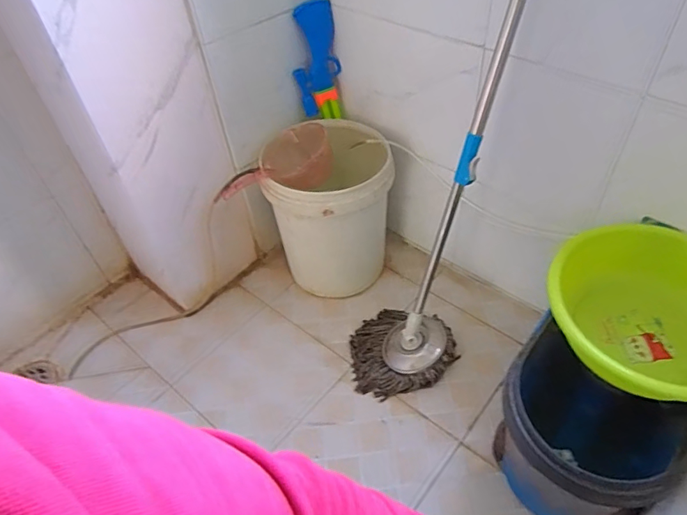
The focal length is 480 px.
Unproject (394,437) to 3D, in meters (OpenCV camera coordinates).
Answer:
(0.110, 0.383, 1.008)

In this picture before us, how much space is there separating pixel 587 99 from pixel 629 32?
4.72 inches

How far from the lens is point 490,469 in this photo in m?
0.946

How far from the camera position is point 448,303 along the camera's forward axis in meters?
1.242

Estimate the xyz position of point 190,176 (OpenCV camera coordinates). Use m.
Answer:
(-0.373, -0.199, 1.203)

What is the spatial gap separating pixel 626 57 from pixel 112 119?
1.059m

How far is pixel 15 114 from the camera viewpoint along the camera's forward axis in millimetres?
1067

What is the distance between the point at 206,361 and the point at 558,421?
2.698 ft

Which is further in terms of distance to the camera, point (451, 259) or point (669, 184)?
point (451, 259)

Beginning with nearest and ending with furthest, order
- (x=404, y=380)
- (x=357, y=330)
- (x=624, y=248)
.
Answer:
(x=624, y=248) < (x=404, y=380) < (x=357, y=330)

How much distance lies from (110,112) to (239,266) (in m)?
0.492

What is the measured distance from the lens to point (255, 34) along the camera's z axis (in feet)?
3.399

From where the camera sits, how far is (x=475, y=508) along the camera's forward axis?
88.8 centimetres

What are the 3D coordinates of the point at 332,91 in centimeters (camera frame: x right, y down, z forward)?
(-2.5, -40.9, 117.9)

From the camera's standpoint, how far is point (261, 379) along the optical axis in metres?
1.147

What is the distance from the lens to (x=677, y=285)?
816mm

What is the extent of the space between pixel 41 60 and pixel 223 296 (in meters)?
0.653

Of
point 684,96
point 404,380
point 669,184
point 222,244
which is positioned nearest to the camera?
point 684,96

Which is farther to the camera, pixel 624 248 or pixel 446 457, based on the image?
pixel 446 457

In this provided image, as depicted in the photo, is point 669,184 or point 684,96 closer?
point 684,96

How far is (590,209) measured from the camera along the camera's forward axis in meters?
0.921

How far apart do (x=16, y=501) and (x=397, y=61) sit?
1039mm

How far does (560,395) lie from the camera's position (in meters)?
0.991
